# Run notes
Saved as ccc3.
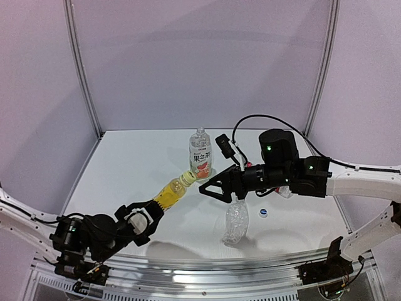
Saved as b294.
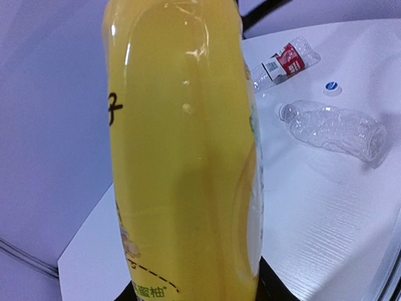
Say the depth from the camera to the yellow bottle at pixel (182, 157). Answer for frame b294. The camera is 2.1 inches from the yellow bottle at pixel (182, 157).
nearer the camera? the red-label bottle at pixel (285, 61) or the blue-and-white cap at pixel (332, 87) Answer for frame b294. The blue-and-white cap, by the look of it.
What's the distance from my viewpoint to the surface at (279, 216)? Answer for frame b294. About 10.6 inches.
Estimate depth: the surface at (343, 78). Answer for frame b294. 13.3 inches, roughly.
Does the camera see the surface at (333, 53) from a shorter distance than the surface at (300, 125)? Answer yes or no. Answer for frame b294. no
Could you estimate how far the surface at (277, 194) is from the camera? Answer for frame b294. The surface at (277, 194) sits about 11.6 inches away.
